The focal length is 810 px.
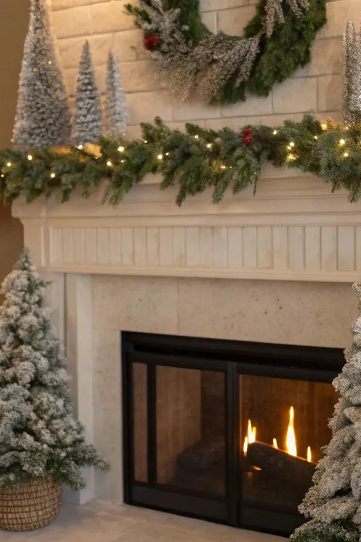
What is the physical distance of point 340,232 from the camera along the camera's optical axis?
104 inches

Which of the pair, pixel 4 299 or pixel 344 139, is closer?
pixel 344 139

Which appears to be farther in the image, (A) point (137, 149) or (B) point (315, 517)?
(A) point (137, 149)

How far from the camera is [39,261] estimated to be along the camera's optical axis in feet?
11.1

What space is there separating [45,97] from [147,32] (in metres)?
0.51

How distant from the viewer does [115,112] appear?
306cm

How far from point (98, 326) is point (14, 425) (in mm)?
541

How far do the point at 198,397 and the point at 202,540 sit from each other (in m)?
0.52

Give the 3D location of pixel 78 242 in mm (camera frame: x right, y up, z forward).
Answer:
(-413, 115, 3295)

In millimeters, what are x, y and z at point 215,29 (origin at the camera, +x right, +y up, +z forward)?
(128, 887, 2933)

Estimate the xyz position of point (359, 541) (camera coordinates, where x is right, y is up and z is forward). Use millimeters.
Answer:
(469, -708, 2144)

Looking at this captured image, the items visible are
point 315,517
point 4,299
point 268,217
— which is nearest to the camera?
point 315,517

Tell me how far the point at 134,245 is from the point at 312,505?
1244mm

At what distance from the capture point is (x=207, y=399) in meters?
3.13

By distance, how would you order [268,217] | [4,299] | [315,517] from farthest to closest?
[4,299], [268,217], [315,517]

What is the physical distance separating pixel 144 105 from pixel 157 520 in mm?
1601

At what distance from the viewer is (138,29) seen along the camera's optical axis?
3109 mm

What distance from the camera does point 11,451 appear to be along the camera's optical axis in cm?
302

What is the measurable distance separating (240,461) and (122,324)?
0.72 m

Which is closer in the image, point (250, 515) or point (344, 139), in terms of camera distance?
point (344, 139)

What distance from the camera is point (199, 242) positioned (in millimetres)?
2966

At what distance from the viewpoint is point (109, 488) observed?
3357mm

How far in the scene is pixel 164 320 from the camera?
3179 millimetres
